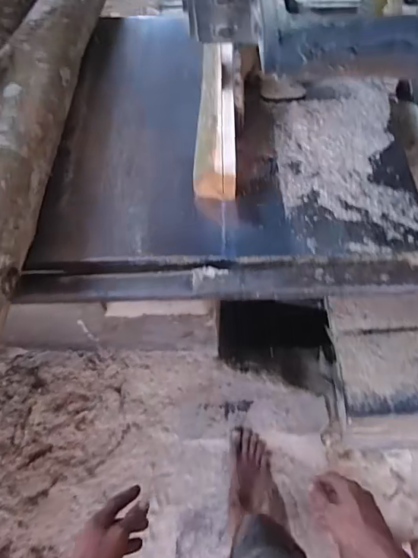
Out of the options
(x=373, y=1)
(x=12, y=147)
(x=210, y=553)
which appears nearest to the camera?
(x=12, y=147)

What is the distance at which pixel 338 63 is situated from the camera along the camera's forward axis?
411 millimetres

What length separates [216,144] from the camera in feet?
2.425

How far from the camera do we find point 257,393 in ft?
4.862

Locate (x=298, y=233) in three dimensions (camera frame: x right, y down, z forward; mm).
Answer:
(157, -88, 776)

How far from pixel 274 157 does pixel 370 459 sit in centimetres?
102.3

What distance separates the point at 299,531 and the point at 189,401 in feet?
1.379

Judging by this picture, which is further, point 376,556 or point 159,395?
point 159,395

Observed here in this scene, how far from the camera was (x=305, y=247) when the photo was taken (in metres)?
0.768

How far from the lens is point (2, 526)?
1360 millimetres

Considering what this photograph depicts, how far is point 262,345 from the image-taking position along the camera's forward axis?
1563 millimetres

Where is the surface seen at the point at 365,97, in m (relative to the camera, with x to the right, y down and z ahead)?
(0.329, -0.380, 0.854)

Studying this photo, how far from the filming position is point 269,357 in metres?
1.554

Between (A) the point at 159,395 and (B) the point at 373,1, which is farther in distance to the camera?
(A) the point at 159,395

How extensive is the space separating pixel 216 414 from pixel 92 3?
1155 millimetres

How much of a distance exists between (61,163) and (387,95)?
0.677 meters

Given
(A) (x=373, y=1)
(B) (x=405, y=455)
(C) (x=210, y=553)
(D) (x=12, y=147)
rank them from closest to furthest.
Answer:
(D) (x=12, y=147) → (A) (x=373, y=1) → (C) (x=210, y=553) → (B) (x=405, y=455)

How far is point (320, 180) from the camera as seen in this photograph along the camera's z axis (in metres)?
0.807

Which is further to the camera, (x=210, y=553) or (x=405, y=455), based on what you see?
(x=405, y=455)

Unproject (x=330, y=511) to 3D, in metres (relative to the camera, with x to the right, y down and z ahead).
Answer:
(0.160, 0.279, 0.671)

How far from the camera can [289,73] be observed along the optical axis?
42.2cm

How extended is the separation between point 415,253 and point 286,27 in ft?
1.573

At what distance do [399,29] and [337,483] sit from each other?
0.614m
